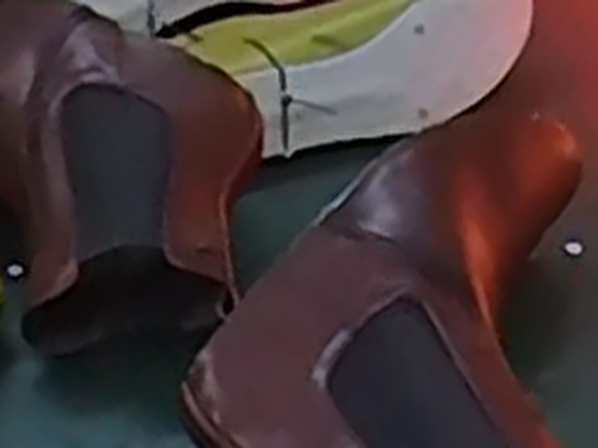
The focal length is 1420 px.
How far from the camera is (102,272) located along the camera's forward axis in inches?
28.00

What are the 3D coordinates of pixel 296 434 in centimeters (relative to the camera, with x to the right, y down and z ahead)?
(-0.1, 8.6, 58.2)

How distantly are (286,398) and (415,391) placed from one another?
0.053 m

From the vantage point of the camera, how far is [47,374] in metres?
0.701

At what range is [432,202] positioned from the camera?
621mm

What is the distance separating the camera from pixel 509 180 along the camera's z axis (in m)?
0.675

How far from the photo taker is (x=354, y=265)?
59.8 centimetres

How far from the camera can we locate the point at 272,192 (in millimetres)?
813

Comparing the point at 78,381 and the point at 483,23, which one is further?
the point at 483,23

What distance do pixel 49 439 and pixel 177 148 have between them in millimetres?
150

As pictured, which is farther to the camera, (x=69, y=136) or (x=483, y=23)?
(x=483, y=23)

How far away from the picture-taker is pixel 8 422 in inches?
26.88

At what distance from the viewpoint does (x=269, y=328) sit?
60.4cm

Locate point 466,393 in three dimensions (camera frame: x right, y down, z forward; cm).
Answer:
(6.9, 7.0, 58.6)

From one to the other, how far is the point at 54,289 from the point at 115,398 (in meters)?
0.058

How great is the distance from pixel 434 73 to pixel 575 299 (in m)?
0.191

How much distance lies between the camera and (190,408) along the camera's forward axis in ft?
1.960

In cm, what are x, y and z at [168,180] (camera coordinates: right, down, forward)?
(-6.1, -2.0, 68.2)

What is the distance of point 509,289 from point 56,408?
223 mm

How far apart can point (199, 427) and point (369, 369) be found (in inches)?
2.91
